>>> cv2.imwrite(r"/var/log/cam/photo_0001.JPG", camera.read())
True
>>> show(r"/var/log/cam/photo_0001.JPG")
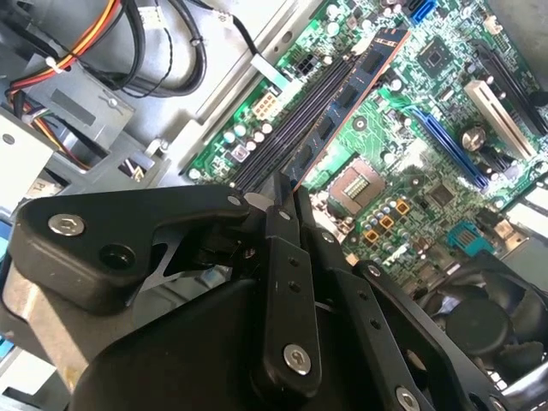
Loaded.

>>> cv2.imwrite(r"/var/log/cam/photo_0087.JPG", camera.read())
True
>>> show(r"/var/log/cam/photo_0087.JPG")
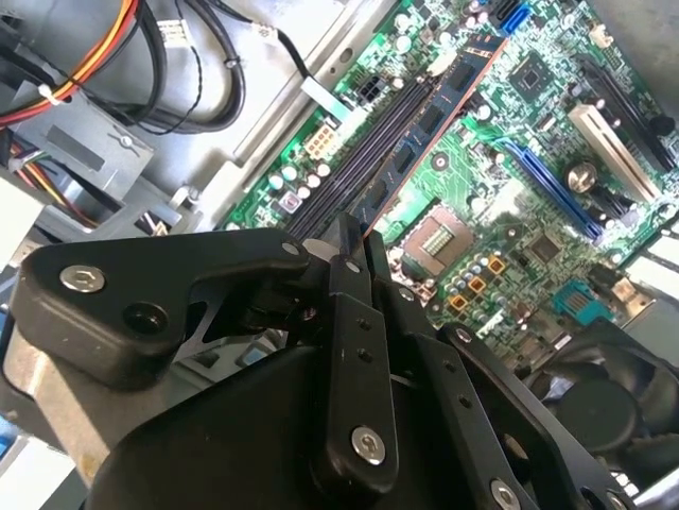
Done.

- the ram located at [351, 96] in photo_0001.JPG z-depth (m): 0.144
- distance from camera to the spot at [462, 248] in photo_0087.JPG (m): 0.288
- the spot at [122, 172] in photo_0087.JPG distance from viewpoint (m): 0.205
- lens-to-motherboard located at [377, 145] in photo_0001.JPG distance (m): 0.278
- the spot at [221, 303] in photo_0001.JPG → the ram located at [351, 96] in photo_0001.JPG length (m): 0.106
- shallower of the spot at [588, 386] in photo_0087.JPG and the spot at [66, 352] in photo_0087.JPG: spot at [66, 352] in photo_0087.JPG
